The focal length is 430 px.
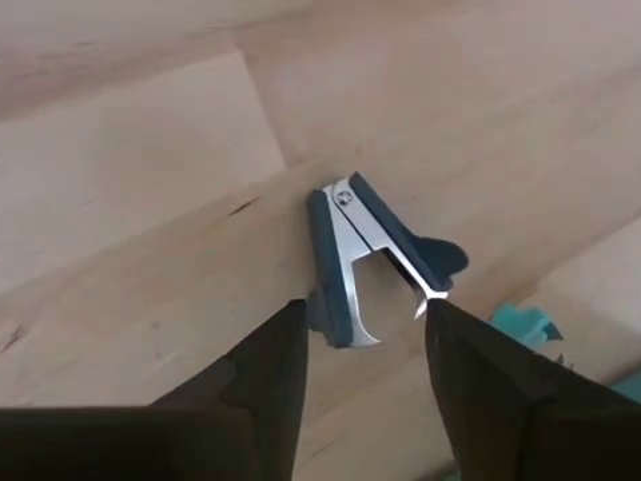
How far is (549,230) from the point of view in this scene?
0.195m

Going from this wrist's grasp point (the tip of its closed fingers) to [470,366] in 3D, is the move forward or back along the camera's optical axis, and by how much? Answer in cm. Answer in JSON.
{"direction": "back", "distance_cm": 2.9}

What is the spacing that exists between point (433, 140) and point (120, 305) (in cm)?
12.4

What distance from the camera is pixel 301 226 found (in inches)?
5.96

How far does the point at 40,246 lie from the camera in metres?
0.124

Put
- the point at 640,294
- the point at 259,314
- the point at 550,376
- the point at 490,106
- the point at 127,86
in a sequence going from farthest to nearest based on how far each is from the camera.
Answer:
1. the point at 640,294
2. the point at 490,106
3. the point at 259,314
4. the point at 127,86
5. the point at 550,376

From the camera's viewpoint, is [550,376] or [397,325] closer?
[550,376]

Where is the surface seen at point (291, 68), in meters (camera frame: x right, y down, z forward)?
(-0.009, -0.056, 0.141)

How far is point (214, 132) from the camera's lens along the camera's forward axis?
136 millimetres

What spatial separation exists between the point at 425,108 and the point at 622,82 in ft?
0.361

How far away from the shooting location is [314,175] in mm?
150

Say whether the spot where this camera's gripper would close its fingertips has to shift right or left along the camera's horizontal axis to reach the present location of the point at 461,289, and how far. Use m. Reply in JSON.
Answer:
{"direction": "right", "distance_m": 0.047}

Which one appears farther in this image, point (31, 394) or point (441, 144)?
point (441, 144)

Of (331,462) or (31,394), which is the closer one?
(31,394)

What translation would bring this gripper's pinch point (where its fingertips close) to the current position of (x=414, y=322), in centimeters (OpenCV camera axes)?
(2.5, 1.4, 6.7)

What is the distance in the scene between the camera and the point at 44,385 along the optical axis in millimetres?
130

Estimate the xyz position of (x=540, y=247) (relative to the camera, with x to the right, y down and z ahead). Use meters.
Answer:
(0.101, 0.003, 0.194)

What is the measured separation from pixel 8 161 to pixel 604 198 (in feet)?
0.782

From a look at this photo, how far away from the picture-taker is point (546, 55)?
178mm

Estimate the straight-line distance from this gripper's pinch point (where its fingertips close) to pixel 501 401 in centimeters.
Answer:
4.3

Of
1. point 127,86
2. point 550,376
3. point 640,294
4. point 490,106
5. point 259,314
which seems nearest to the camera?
point 550,376

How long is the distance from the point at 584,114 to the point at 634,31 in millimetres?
47

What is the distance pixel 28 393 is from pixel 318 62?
0.137 m

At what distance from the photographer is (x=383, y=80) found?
0.503 ft

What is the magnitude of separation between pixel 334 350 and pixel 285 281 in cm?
3.5

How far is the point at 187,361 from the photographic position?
0.475 ft

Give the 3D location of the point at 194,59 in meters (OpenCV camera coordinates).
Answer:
(-0.038, -0.054, 0.130)
